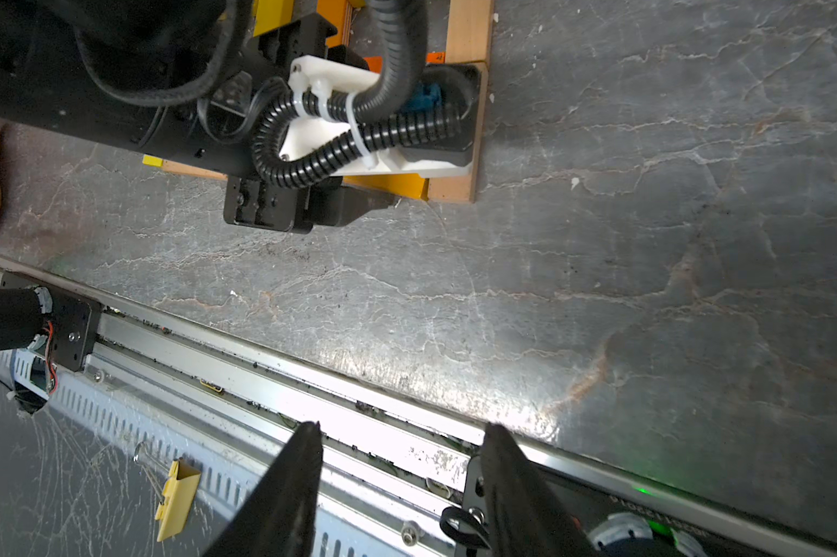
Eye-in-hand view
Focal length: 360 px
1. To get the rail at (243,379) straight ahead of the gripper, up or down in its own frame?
down
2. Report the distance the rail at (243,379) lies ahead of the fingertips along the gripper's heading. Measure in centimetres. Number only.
16.4
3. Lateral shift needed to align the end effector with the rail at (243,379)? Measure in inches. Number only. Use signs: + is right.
-5.6
